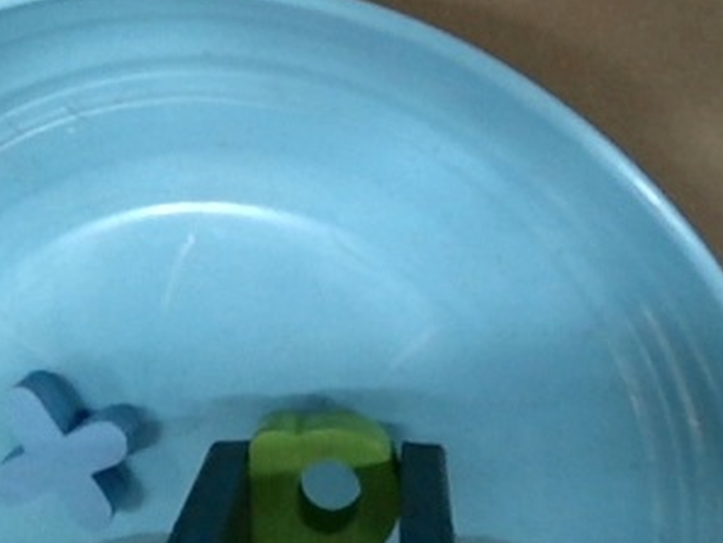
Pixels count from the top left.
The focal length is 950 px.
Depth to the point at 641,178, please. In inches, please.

Maybe 5.2 in.

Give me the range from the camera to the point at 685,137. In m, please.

It's roughly 0.156 m from the lens.

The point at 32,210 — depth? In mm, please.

169 mm, roughly.

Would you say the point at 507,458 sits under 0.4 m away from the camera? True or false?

True

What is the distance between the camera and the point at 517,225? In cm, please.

I'd estimate 15.5 cm.

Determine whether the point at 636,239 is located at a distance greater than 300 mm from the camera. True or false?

False

